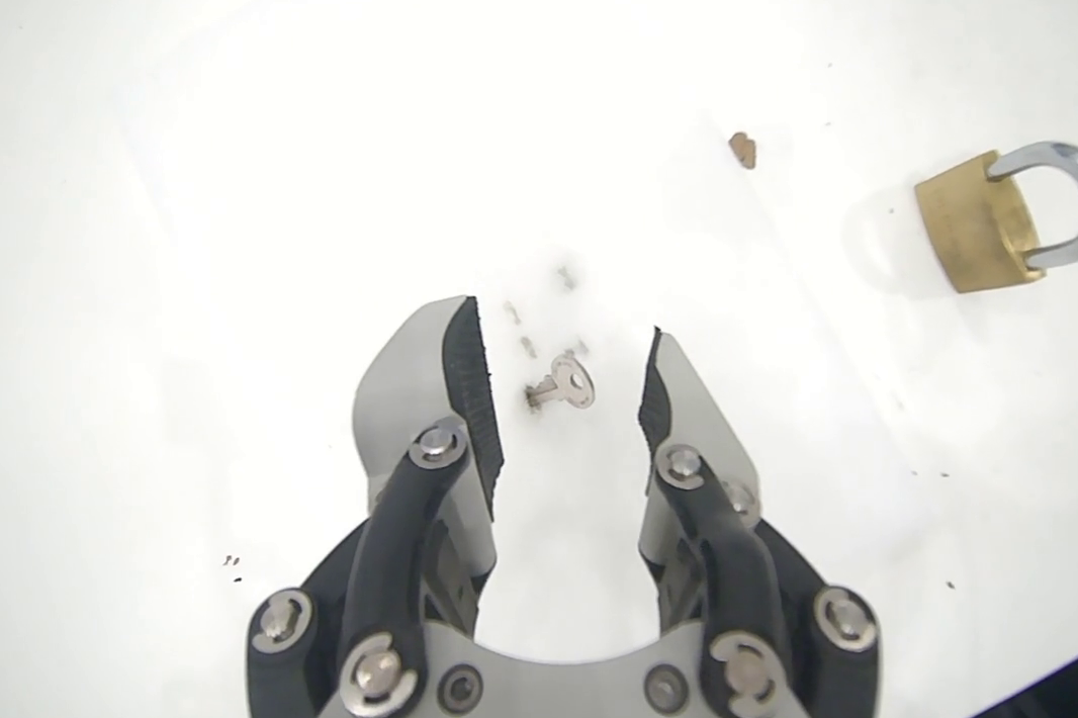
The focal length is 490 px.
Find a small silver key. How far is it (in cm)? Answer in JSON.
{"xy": [568, 387], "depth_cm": 17.5}
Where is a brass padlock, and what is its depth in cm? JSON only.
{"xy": [983, 236], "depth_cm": 15.6}
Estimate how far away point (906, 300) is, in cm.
18.0
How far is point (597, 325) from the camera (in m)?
0.183
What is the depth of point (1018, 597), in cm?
17.9
